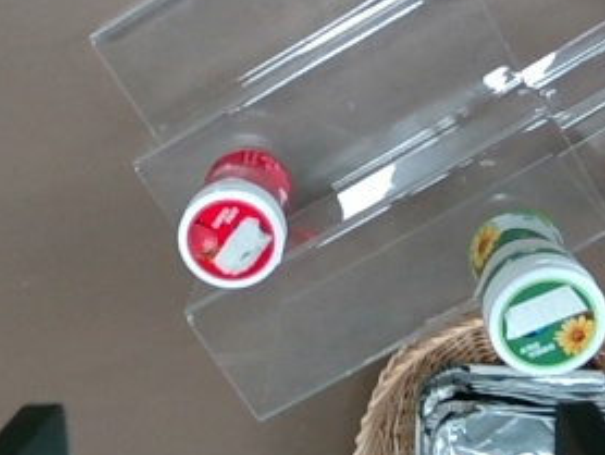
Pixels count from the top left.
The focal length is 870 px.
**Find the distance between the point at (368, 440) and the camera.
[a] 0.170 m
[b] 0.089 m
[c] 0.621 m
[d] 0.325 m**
[c]

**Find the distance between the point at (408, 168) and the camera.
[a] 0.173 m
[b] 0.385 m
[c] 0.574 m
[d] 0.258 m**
[c]

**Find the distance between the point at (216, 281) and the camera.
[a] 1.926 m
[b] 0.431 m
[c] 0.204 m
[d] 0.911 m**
[b]

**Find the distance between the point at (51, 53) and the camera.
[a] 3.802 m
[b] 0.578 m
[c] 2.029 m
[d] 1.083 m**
[b]

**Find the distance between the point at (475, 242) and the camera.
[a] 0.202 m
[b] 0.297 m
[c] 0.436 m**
[c]

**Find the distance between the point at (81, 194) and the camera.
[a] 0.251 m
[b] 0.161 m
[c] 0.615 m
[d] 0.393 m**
[c]

